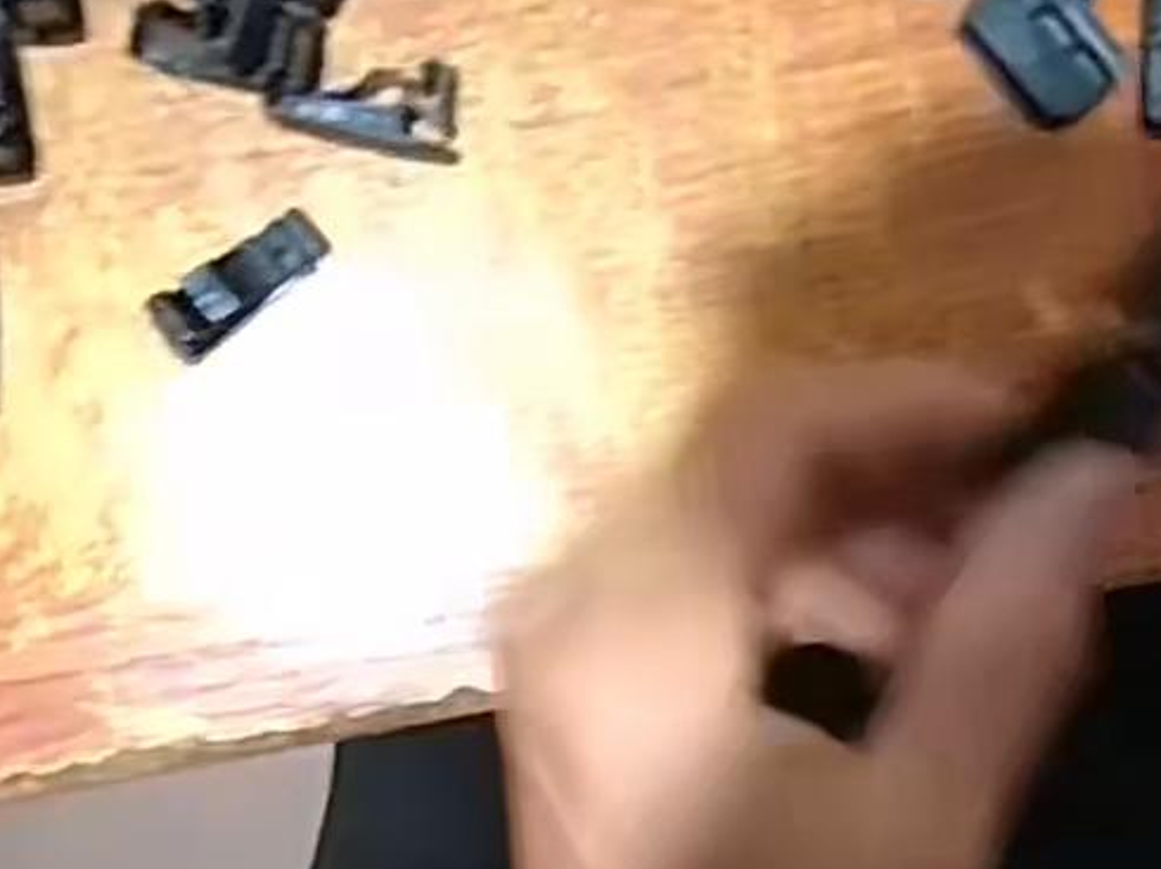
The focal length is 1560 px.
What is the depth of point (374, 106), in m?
0.25
